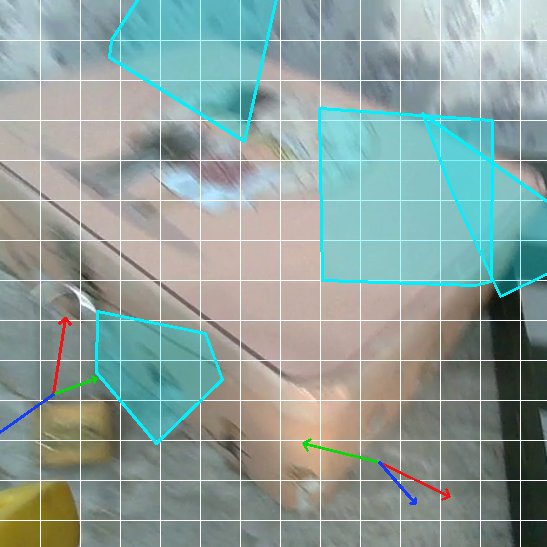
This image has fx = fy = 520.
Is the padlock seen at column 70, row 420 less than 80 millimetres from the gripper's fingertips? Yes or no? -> No
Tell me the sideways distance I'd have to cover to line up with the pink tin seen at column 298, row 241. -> Left 11 millimetres
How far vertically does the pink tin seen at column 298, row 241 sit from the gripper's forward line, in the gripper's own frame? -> Up 11 millimetres
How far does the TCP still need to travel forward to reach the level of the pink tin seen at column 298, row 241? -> 119 millimetres
